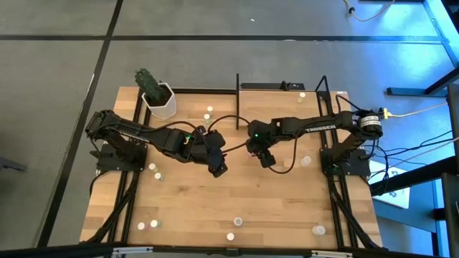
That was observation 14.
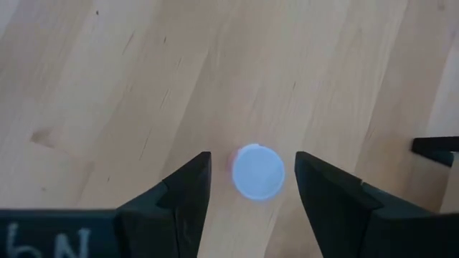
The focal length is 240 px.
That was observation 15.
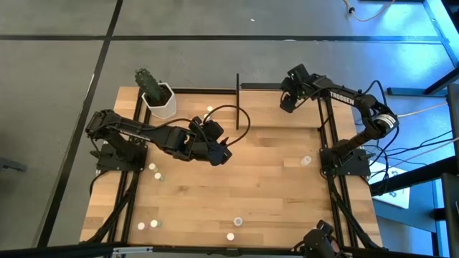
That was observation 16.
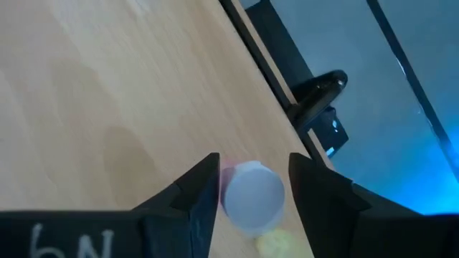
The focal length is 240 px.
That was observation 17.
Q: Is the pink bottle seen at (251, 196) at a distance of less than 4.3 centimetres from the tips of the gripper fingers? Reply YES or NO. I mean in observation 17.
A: YES
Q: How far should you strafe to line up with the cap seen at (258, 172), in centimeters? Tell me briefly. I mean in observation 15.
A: Something like 0.4 centimetres to the right.
